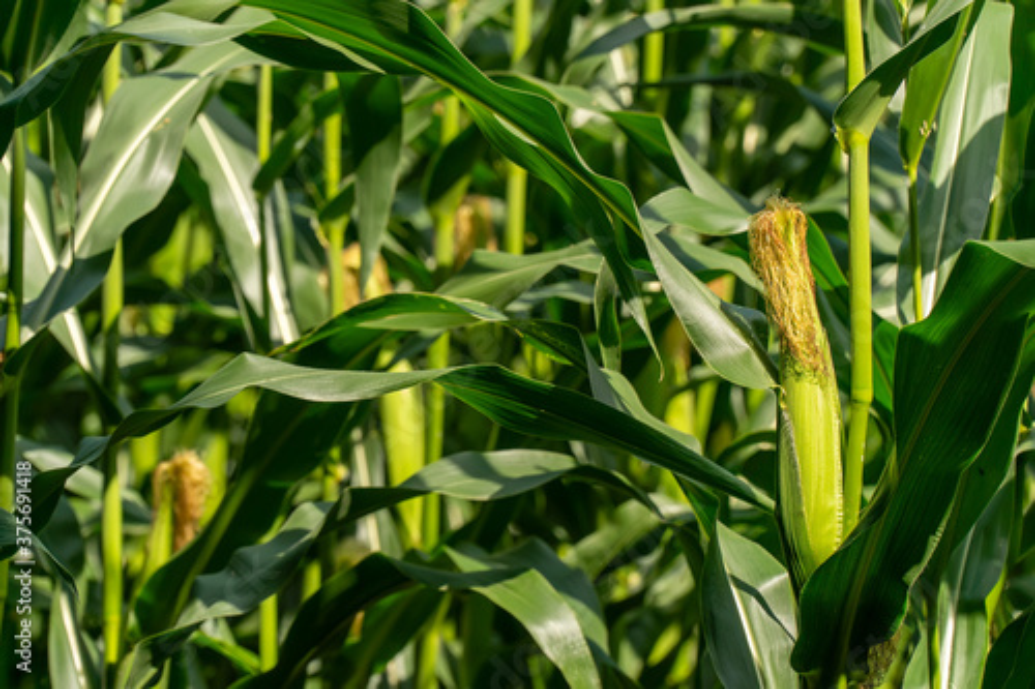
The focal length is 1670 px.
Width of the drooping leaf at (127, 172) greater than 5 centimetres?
Yes.
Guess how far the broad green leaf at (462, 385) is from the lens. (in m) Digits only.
1.309
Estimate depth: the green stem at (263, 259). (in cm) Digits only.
174.0
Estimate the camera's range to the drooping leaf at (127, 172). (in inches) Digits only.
60.2
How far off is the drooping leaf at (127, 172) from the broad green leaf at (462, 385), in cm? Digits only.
42.7
